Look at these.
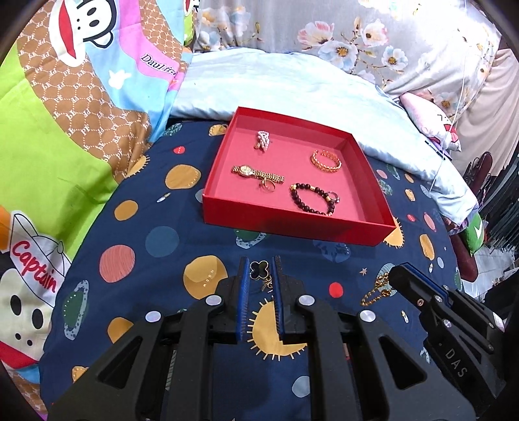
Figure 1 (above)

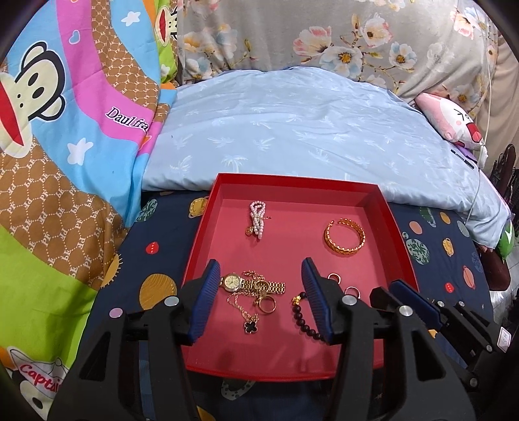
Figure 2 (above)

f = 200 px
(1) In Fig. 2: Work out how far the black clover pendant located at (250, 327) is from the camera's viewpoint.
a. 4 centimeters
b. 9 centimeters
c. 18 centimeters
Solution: c
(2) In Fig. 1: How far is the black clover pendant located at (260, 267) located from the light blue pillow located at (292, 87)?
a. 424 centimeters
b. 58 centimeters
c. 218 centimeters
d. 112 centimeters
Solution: b
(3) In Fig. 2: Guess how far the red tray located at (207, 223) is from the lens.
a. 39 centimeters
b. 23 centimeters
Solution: b
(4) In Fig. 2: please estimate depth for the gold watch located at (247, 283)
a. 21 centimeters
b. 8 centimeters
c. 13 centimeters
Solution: a
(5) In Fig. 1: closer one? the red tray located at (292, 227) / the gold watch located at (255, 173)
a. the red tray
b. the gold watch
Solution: a
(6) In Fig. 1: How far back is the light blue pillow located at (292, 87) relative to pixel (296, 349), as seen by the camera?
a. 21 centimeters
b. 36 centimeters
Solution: b
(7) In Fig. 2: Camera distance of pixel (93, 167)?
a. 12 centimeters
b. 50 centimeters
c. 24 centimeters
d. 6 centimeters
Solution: c
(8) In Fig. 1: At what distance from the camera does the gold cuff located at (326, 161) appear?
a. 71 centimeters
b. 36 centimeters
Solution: b
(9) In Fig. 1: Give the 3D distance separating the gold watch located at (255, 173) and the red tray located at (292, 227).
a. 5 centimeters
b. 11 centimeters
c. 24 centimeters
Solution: b
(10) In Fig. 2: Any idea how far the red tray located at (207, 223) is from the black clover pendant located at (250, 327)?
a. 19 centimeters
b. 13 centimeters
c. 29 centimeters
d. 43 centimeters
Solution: b
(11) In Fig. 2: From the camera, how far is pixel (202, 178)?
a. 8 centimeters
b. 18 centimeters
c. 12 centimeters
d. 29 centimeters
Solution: d
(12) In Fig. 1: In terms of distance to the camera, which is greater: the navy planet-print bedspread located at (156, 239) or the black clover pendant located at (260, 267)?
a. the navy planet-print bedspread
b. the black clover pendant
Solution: a
